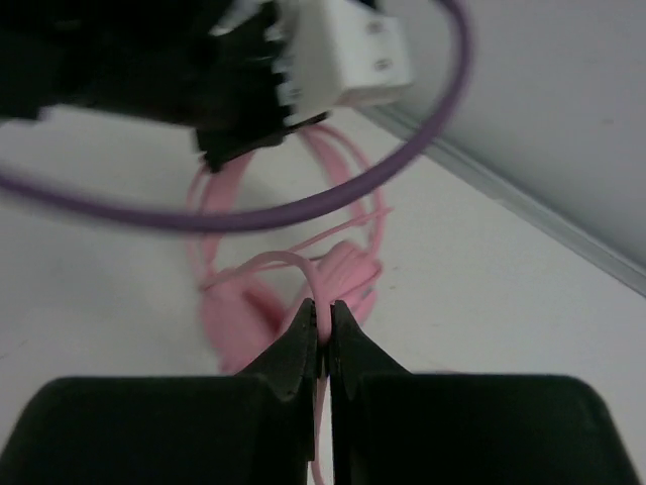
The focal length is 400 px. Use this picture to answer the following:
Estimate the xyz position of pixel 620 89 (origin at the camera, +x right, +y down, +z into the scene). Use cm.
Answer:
(33.3, -17.7, 44.7)

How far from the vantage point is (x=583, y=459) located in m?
0.029

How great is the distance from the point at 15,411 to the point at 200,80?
1.405 ft

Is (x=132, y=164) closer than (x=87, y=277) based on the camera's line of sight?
No

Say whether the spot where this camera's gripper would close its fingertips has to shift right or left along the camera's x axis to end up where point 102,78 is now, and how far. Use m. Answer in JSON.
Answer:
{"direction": "left", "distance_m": 0.086}

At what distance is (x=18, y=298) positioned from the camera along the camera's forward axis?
455 mm

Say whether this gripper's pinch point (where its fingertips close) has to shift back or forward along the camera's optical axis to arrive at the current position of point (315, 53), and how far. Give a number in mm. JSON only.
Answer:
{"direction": "forward", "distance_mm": 56}

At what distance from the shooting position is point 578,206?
58.7 cm

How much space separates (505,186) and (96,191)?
584 mm

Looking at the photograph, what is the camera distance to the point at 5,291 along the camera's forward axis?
0.457 m

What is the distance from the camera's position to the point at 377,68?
0.659ft

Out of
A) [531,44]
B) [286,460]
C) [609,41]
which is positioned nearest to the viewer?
[286,460]

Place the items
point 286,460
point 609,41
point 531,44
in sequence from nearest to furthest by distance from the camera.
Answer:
1. point 286,460
2. point 609,41
3. point 531,44

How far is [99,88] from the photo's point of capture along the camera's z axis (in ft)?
0.509

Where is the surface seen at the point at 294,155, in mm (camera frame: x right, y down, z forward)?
(-48, -129, 570)

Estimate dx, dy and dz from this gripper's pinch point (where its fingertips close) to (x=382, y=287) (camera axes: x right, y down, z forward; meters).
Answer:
(0.071, 0.030, 0.357)

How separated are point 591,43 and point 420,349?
394mm

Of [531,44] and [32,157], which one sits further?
[32,157]

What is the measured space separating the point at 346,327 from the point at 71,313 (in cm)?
46.3

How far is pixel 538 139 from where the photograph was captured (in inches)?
21.74

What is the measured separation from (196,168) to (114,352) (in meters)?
0.255

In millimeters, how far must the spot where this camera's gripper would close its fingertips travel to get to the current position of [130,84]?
122

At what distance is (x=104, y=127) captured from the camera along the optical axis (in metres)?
0.555

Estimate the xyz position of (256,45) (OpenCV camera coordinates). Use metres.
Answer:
(-0.041, -0.115, 0.228)

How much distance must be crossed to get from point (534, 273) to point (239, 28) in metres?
0.484

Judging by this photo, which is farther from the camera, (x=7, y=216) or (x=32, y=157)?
(x=32, y=157)

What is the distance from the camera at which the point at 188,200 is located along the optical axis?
522 mm
